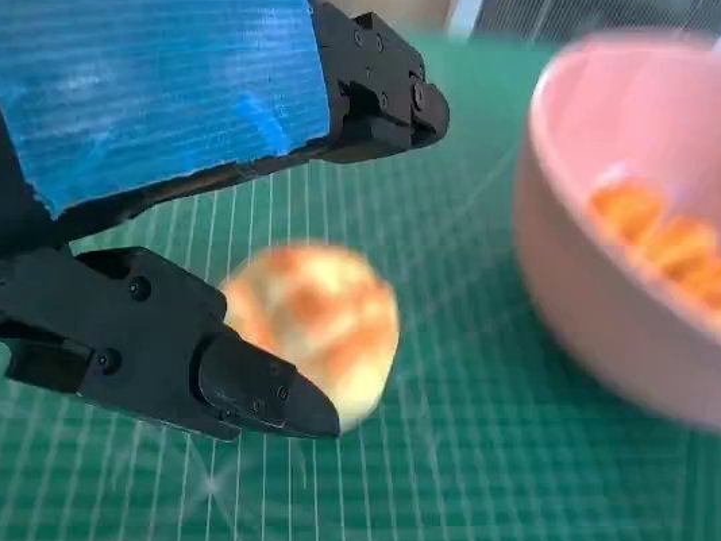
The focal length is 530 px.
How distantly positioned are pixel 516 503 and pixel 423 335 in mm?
80

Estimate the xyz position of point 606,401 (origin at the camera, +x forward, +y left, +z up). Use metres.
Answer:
(0.239, -0.111, -0.059)

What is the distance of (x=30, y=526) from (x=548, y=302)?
0.202m

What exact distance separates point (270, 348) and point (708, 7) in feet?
4.200

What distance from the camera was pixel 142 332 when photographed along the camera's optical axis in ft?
0.267

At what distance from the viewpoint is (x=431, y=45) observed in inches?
16.04

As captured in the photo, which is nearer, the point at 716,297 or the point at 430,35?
the point at 716,297

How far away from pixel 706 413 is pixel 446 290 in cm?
11.8

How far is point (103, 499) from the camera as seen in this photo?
0.175 meters

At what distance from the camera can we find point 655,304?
6.19 inches

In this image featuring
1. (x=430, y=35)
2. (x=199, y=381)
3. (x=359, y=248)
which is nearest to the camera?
(x=199, y=381)

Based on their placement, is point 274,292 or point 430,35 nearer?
point 274,292

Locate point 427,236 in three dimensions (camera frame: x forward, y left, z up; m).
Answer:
(0.282, -0.035, 0.018)

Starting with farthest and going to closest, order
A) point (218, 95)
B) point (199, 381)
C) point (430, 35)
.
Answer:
point (430, 35), point (199, 381), point (218, 95)

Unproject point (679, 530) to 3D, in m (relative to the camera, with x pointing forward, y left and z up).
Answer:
(0.208, -0.126, -0.103)

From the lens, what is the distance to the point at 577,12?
1181 millimetres

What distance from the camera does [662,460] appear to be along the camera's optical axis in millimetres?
226

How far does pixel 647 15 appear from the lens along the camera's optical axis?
1146mm

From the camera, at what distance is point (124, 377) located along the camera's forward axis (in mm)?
78

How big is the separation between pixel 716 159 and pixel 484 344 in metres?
0.165

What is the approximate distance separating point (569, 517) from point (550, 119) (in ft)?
0.539

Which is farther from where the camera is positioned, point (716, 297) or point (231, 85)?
point (716, 297)

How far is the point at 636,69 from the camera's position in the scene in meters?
0.267
